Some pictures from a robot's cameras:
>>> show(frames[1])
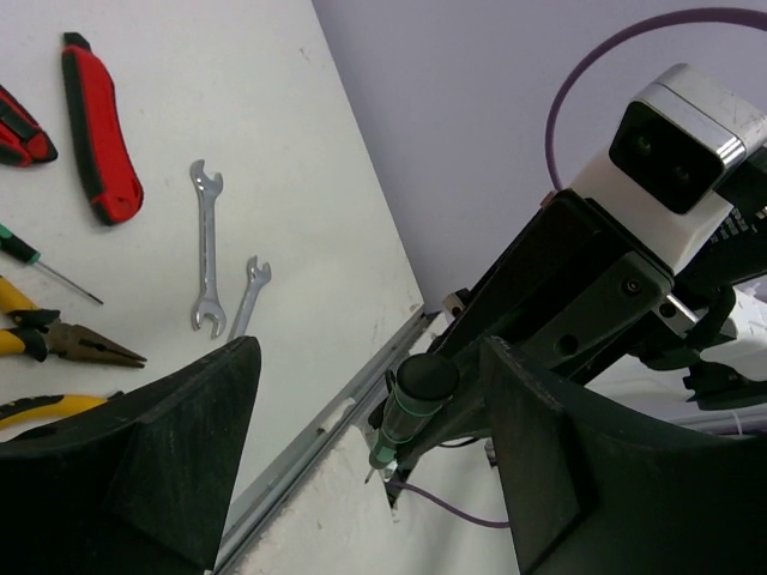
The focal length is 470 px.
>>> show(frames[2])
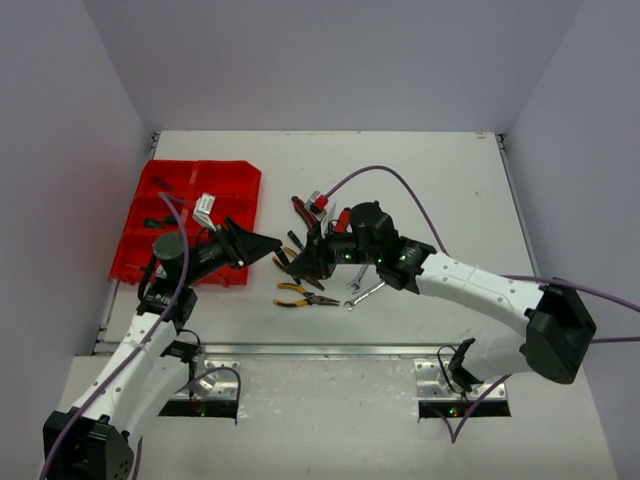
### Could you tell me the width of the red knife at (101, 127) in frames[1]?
Approx. 0.035 metres.

